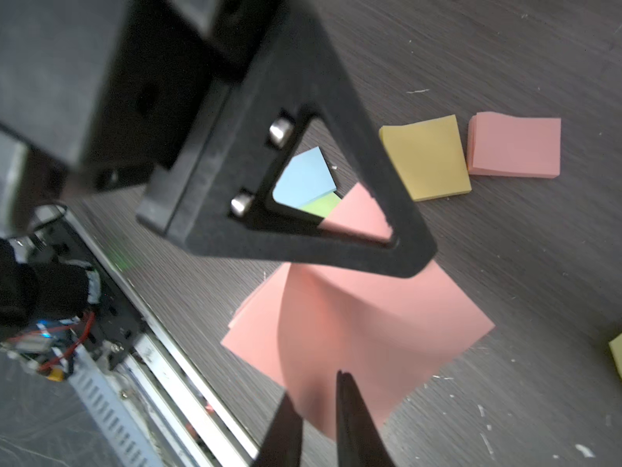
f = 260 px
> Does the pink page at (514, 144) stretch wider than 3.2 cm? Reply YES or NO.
YES.
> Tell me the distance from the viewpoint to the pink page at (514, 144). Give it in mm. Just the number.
240
